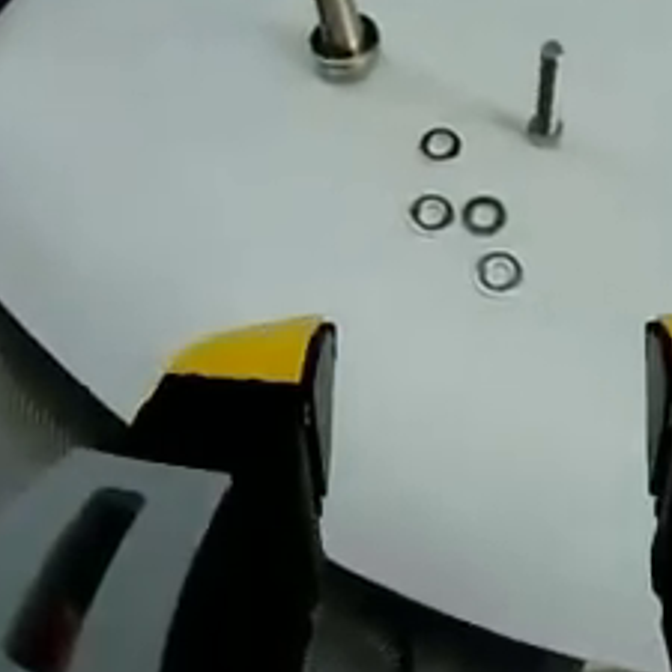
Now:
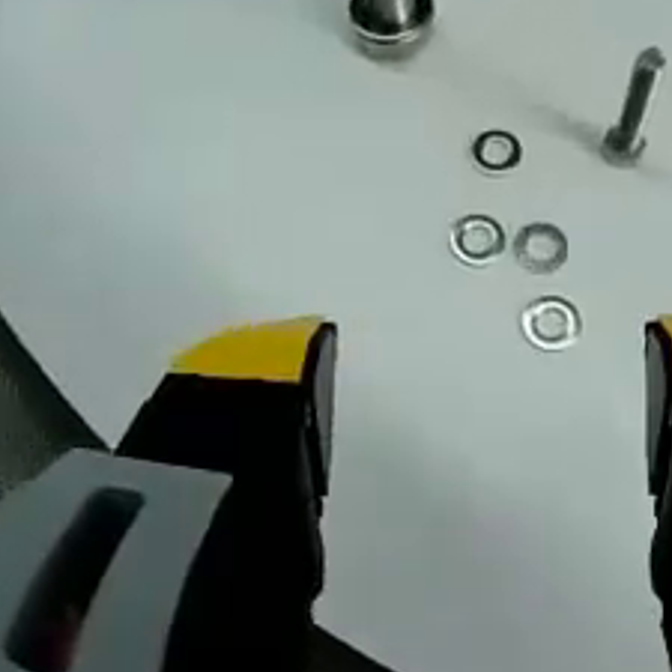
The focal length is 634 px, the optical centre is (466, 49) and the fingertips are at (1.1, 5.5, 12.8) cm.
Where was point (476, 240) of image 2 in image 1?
[429, 215]
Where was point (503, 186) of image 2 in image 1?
[448, 171]
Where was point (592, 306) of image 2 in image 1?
[530, 258]
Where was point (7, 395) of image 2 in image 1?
[16, 398]
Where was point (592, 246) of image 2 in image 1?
[529, 213]
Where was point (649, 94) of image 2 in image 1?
[556, 80]
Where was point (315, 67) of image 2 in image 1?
[278, 96]
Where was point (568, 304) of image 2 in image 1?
[511, 257]
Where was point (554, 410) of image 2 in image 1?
[510, 347]
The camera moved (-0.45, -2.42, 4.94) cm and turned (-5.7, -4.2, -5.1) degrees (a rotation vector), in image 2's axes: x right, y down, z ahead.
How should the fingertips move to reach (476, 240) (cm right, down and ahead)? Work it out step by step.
In image 1: (429, 215)
Lens distortion: small
Corrected for the turn = (429, 215) rotated by (5.7, 4.2, 5.1) degrees = (464, 147)
Disparity in y = 147 - 240 = -93 px
Pixels from centre = 147 - 49 = 98 px
Depth = (focal length · move down - pixels from centre · move ahead) / disparity = (634 · (-2.42) - 98 · 4.94) / (-93) = (-1534.28 - 484.12) / (-93) = -2018.4 / (-93) = 21.7 cm
Right of the camera ≈ 0.3 cm
Down from the camera ≈ 6.7 cm
Offset = (right, down, depth) - fingertips = (0.3, 6.7, 21.7) - (1.1, 5.5, 12.8) = (-0.8, 1.2, 8.9) cm
If I closed now, would that point be between the fingertips? no
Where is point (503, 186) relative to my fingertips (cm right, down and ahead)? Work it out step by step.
In image 1: (448, 171)
Lens distortion: small
Corrected for the turn = (448, 171) rotated by (5.7, 4.2, 5.1) degrees = (487, 107)
Disparity in y = 107 - 186 = -79 px
Pixels from centre = 107 - 49 = 58 px
Depth = (focal length · move down - pixels from centre · move ahead) / disparity = (634 · (-2.42) - 58 · 4.94) / (-79) = (-1534.28 - 286.52) / (-79) = -1820.8 / (-79) = 23.0 cm
Right of the camera = (x - centre x) · depth / focal length = (503 - 466) · 23.0 / 634 = 1.3 cm
Down from the camera = (y - centre y) · depth / focal length = (186 - 49) · 23.0 / 634 = 5.0 cm
Offset = (right, down, depth) - fingertips = (1.3, 5.0, 23.0) - (1.1, 5.5, 12.8) = (0.2, -0.5, 10.2) cm
If I closed now, would that point be between the fingertips? no
